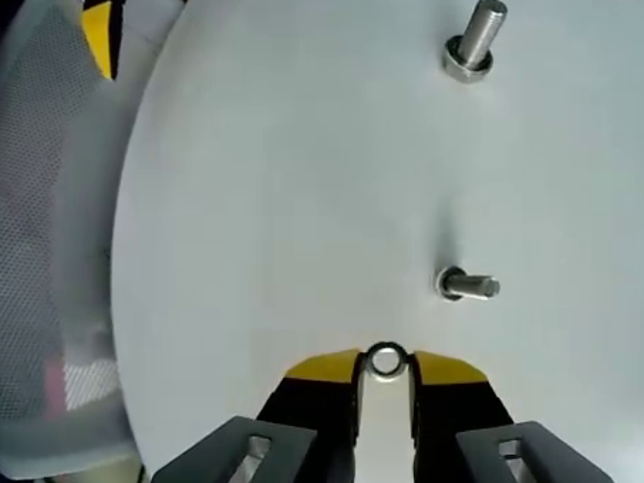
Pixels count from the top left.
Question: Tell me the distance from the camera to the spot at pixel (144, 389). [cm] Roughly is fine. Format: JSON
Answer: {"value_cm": 18}

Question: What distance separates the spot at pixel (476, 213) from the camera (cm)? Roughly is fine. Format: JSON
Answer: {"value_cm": 16}

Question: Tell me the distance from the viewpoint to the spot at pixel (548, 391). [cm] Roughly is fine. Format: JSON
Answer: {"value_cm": 14}

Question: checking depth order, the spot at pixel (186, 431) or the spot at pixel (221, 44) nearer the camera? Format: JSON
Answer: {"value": "spot at pixel (186, 431)"}

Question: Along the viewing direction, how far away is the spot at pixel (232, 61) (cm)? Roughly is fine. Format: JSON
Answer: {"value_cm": 20}

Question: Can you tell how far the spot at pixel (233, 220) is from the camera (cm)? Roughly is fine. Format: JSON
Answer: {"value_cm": 18}

